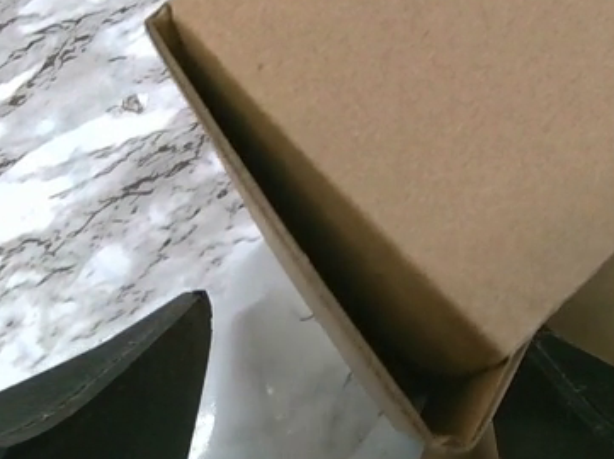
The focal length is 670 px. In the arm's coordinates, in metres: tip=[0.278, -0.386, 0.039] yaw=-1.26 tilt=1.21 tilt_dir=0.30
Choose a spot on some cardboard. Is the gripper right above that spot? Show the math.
Cardboard: at (460, 73)
Spot straight below the gripper: (343, 311)
Error right in the image: about 0.017 m
Error up in the image: about 0.013 m
Image right, in the arm's axes = (cos(yaw), sin(yaw)) = (cos(-1.26), sin(-1.26)) = (0.306, -0.952)
Image up, in the arm's axes = (-sin(yaw), cos(yaw)) = (0.952, 0.306)
Move = error right * image right + error up * image up = 0.017 * (0.306, -0.952) + 0.013 * (0.952, 0.306) = (0.018, -0.012) m
Goal = tip + move = (0.278, -0.386) + (0.018, -0.012) = (0.296, -0.398) m
Distance to move = sqrt(0.018^2 + (-0.012)^2) = 0.022 m
Lined up (within 0.02 m)? 0.022 >= 0.02, so no
